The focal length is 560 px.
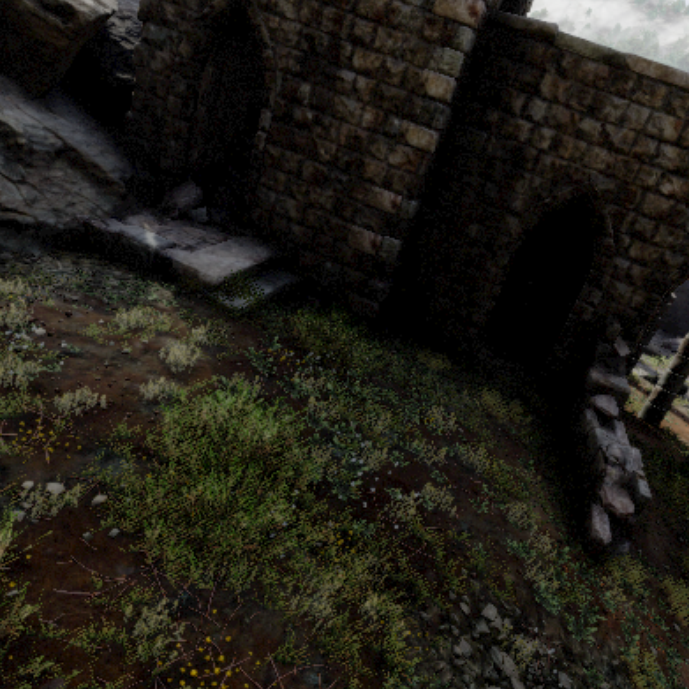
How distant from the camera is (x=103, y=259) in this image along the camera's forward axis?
9.54 metres

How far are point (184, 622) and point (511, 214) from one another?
8946 millimetres

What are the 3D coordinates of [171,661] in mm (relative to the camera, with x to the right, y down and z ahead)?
(-1128, 2109, 3944)

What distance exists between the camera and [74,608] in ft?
13.3

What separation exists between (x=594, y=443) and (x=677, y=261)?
12.6ft

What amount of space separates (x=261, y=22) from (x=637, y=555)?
35.1ft

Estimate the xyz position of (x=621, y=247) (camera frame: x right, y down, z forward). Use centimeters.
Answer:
(516, -181, 999)

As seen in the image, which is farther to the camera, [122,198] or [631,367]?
[631,367]

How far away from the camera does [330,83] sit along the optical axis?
985 cm

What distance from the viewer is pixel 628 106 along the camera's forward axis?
30.2 feet

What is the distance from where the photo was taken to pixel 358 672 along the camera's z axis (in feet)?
14.9

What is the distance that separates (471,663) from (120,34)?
541 inches

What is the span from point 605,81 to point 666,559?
26.3ft

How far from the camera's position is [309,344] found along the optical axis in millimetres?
8854

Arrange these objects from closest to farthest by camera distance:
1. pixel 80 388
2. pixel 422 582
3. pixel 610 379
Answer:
pixel 422 582
pixel 80 388
pixel 610 379

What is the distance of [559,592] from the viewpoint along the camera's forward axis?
657 centimetres

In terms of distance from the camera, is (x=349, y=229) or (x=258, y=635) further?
(x=349, y=229)

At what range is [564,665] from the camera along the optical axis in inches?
232

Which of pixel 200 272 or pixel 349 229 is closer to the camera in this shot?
pixel 200 272

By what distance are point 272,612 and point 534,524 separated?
4.11 meters

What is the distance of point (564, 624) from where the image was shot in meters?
6.25

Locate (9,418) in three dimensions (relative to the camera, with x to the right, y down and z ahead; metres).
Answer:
(-3.02, 0.66, 5.47)

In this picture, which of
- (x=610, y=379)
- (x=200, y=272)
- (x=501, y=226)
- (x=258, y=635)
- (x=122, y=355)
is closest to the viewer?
(x=258, y=635)
